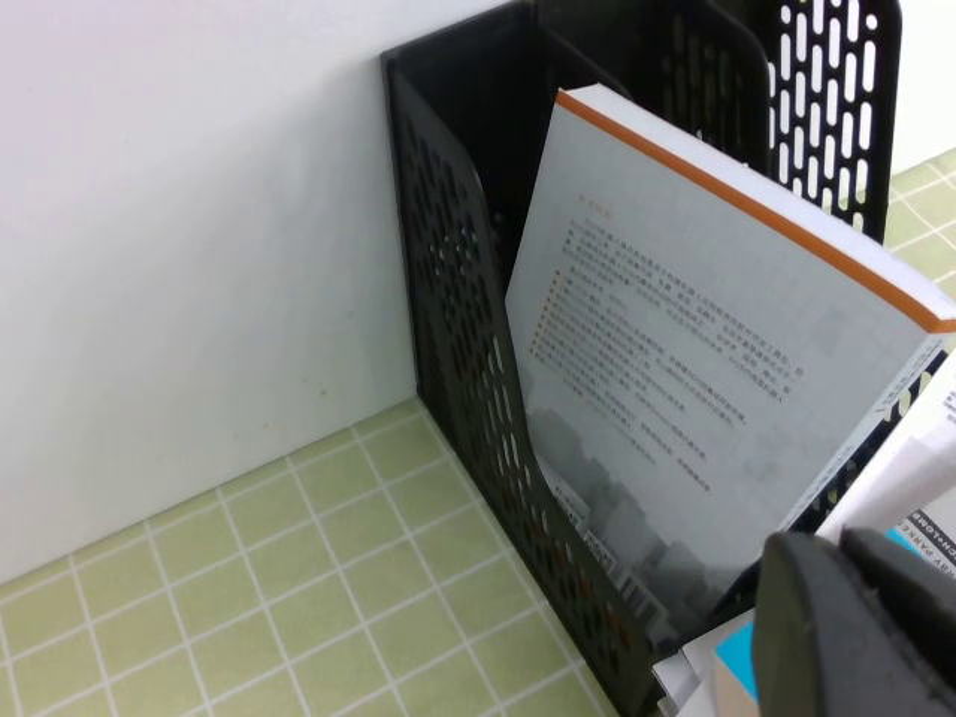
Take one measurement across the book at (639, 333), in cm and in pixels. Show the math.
True size: about 19.6 cm
Opposite edges: (522, 235), (821, 486)
Apparent size = sqrt((821 - 522)^2 + (486 - 235)^2) = 390 px
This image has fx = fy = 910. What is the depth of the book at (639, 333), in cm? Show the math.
Distance from the camera = focal length * true size / apparent size = 910 * 19.6 / 390 = 45.7 cm
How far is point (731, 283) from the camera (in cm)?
40.2
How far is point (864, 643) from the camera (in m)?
0.083
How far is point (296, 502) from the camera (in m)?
0.616
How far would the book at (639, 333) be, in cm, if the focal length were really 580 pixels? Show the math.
Distance from the camera = focal length * true size / apparent size = 580 * 19.6 / 390 = 29.1 cm
